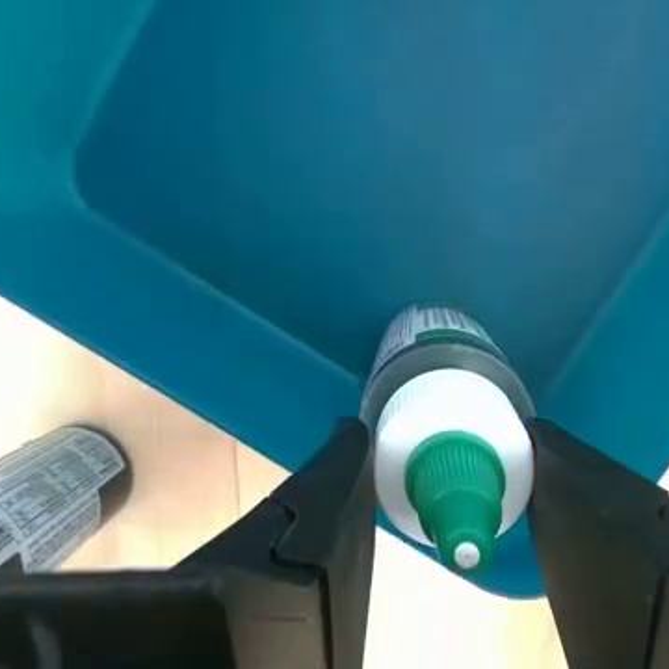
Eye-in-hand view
* **the green cap width (real) (cm):** 1.4
* **the green cap distance from lens (cm):** 8.9
